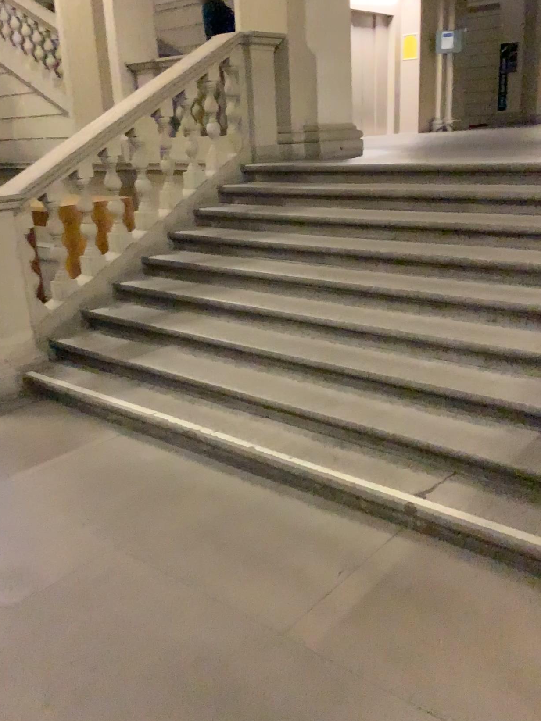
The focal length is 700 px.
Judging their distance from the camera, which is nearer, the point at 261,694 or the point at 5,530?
the point at 261,694

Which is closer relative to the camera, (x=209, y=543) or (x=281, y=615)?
(x=281, y=615)

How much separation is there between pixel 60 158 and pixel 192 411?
2227 millimetres

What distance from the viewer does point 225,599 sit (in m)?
2.55

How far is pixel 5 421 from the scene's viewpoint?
14.2ft

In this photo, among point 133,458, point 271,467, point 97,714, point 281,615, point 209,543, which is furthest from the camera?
point 133,458

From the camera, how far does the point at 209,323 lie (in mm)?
4422

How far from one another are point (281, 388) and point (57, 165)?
7.91 ft

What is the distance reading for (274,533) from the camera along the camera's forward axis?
9.71 feet

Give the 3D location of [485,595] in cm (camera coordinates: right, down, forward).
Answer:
(77, 85, 250)

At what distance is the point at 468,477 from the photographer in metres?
3.05

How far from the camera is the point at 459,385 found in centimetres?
326

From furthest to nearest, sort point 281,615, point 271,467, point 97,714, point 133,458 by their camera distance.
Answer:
point 133,458 → point 271,467 → point 281,615 → point 97,714

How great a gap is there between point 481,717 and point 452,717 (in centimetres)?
8

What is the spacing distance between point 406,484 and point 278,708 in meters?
1.26

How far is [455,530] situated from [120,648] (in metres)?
1.38

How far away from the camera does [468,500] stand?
2875mm

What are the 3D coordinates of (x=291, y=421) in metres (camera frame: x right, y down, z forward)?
(0.11, 0.33, 3.74)

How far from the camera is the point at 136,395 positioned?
163 inches

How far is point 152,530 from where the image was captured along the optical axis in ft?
9.90

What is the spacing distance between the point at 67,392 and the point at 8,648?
225cm

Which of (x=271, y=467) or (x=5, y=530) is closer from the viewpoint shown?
(x=5, y=530)

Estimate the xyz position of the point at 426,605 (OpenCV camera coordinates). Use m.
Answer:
(0.55, 0.87, 2.47)
